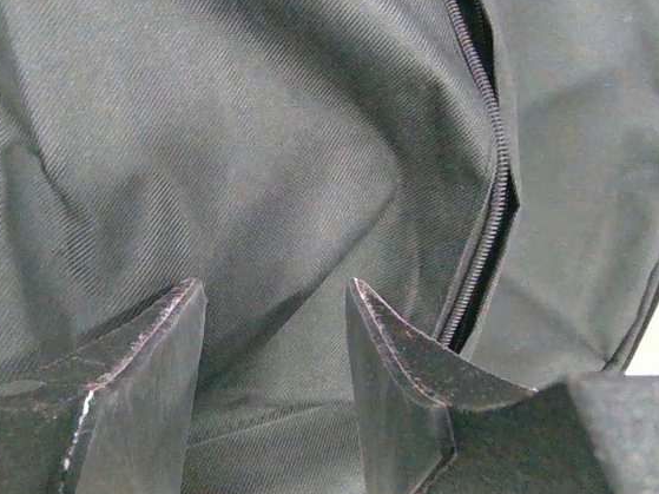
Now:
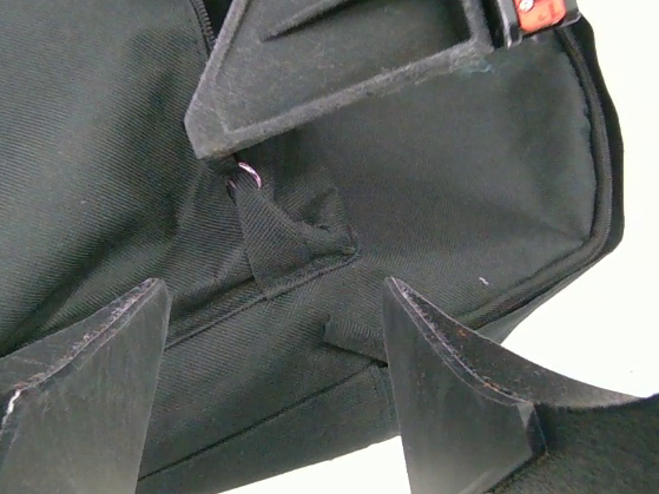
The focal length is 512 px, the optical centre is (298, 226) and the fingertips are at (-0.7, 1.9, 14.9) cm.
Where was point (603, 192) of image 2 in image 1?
[637, 326]
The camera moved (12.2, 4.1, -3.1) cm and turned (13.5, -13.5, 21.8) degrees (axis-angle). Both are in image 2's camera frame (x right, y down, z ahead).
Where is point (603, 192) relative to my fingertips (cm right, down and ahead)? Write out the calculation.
Same point in image 1: (637, 326)
Lens distortion: small
Without the rotation = (637, 326) rotated by (-13.5, 13.5, -21.8) degrees = (916, 291)
Disparity in x = 916 − 603 = 313 px
Pixels from centre = 916 − 298 = 618 px
Depth = (focal length × move right − pixels from centre × move ahead) / disparity = (512 × 12.2 − 618 × (-3.1)) / 313 = (6246.4 − (-1915.8)) / 313 = 8162.2 / 313 = 26.1 cm
Right of the camera ≈ 15.7 cm
Down from the camera ≈ -1.7 cm
From the fingertips = (right, down, depth) − fingertips = (15.7, -1.7, 26.1) − (-0.7, 1.9, 14.9) = (16.4, -3.6, 11.2) cm
Between the fingers? no
